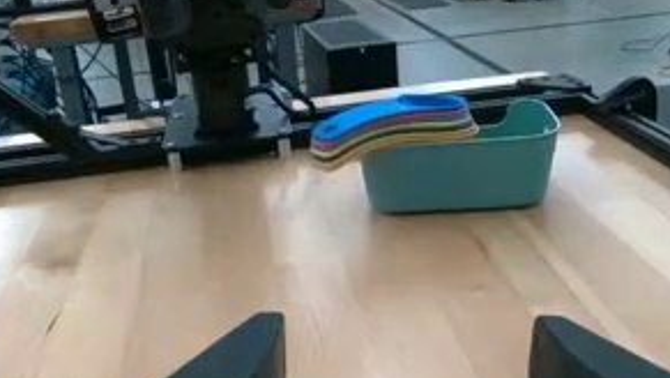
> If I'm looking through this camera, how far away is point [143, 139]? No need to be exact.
Close to 74 centimeters.
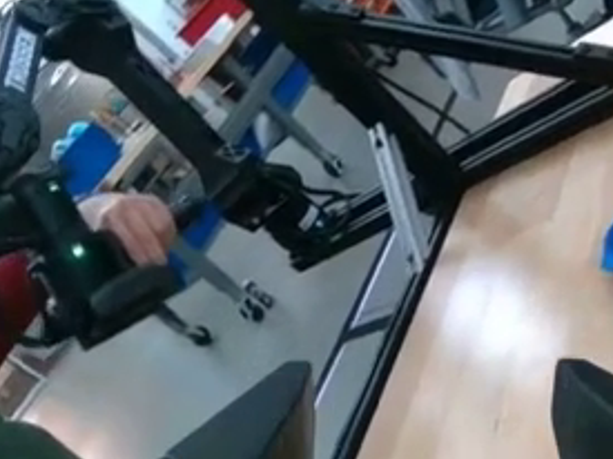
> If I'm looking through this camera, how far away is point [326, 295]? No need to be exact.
Close to 322 centimeters.
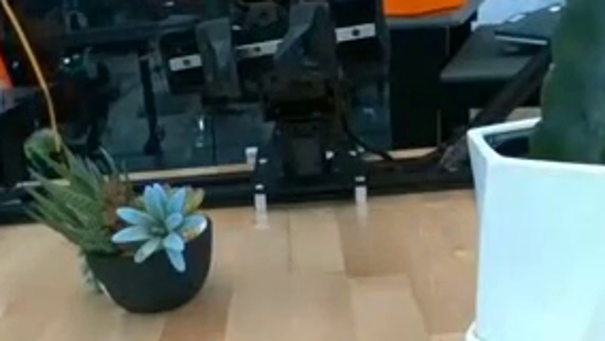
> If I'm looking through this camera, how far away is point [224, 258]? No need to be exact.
Close to 63 centimeters.
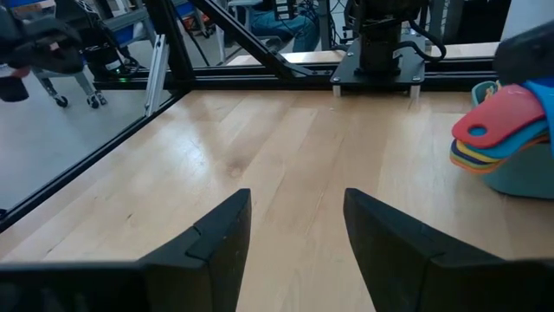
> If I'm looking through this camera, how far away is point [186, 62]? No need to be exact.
Close to 53 centimeters.
